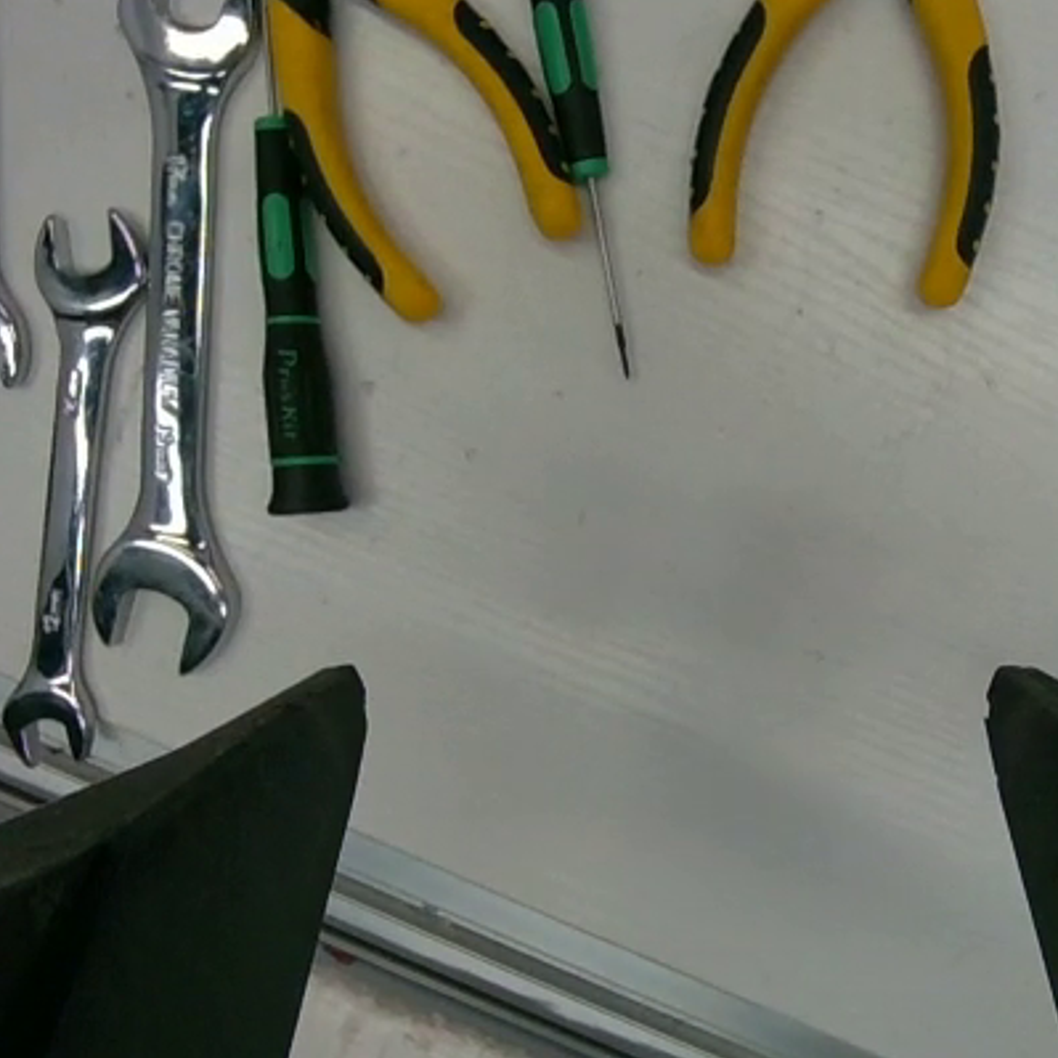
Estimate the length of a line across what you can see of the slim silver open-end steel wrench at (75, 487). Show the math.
Actual size ≈ 12.0 cm
Opposite edges: (59, 721), (90, 274)
Size in pixels = √((90 − 59)² + (721 − 274)²) = 448 px
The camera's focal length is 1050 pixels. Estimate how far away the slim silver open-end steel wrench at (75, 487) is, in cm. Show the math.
Distance = focal length × actual size ÷ size in pixels = 1050 × 12.0 ÷ 448 = 28.1 cm
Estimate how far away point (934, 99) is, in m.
0.252
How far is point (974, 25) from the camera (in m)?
0.238
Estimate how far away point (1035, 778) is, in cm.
12.9
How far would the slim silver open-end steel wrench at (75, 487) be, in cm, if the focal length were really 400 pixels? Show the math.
Distance = focal length × actual size ÷ size in pixels = 400 × 12.0 ÷ 448 = 10.7 cm
